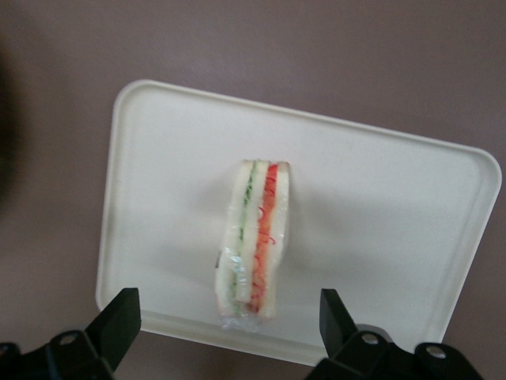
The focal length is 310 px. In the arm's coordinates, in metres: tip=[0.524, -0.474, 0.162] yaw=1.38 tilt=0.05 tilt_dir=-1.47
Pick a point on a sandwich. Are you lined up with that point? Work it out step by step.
Sandwich: pixel (257, 241)
Spot straight below the gripper: (245, 237)
Error right in the image ≈ 0.010 m
Error up in the image ≈ -0.003 m
Image right, in the arm's axes = (cos(yaw), sin(yaw)) = (cos(1.38), sin(1.38)) = (0.190, 0.982)
Image up, in the arm's axes = (-sin(yaw), cos(yaw)) = (-0.982, 0.190)
Move = error right × image right + error up × image up = 0.010 × (0.190, 0.982) + (-0.003) × (-0.982, 0.190) = (0.005, 0.009) m
Target = tip + move = (0.524, -0.474) + (0.005, 0.009) = (0.529, -0.465) m
Distance to move = √(0.005² + 0.009²) = 0.010 m
Lined up (within 0.02 m)? 0.010 < 0.02, so yes
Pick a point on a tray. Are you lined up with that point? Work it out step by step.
Tray: pixel (380, 206)
Spot straight below the gripper: (245, 237)
Error right in the image ≈ 0.132 m
Error up in the image ≈ 0.010 m
Image right, in the arm's axes = (cos(yaw), sin(yaw)) = (cos(1.38), sin(1.38)) = (0.190, 0.982)
Image up, in the arm's axes = (-sin(yaw), cos(yaw)) = (-0.982, 0.190)
Move = error right × image right + error up × image up = 0.132 × (0.190, 0.982) + 0.010 × (-0.982, 0.190) = (0.015, 0.132) m
Target = tip + move = (0.524, -0.474) + (0.015, 0.132) = (0.539, -0.342) m
Distance to move = √(0.015² + 0.132²) = 0.133 m
Lined up (within 0.02 m)? 0.133 ≥ 0.02, so no
